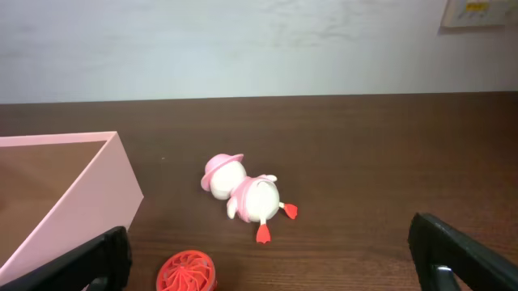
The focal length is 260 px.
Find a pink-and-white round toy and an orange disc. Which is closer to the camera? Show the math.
Pink-and-white round toy: pixel (252, 193), depth ≈ 29.0 cm
Orange disc: pixel (188, 271), depth ≈ 23.3 cm
Compare the depths: 23.3 < 29.0
Closer: orange disc
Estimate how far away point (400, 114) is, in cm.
51.7
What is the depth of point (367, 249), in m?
0.276
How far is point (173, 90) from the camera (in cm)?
62.3
